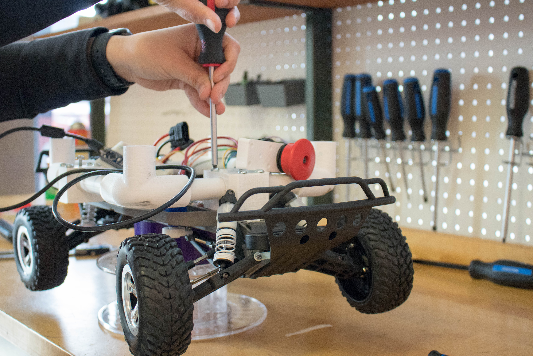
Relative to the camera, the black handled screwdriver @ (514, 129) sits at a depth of 103 cm.
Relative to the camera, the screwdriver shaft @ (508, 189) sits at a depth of 105 cm.
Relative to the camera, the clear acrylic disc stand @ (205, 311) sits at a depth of 83 cm.
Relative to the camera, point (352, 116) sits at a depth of 121 cm.
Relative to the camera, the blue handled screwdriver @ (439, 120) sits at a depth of 111 cm.
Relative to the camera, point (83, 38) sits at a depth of 82 cm.
